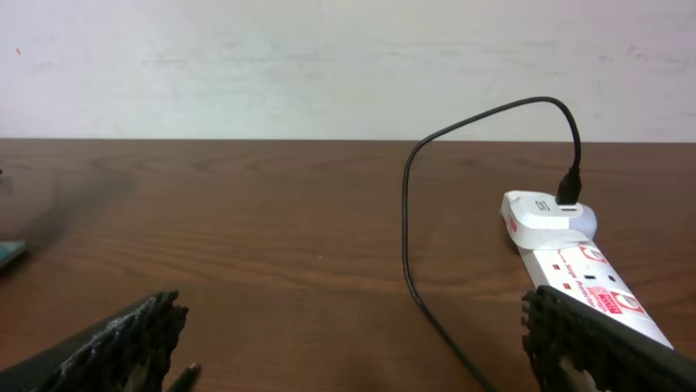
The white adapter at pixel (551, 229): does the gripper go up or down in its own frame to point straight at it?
The gripper should go down.
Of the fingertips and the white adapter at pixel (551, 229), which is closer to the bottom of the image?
The fingertips are closer to the bottom edge than the white adapter at pixel (551, 229).
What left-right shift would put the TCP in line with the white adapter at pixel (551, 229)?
18.1cm right or so.
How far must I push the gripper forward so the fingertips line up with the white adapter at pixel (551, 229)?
19.7cm forward.
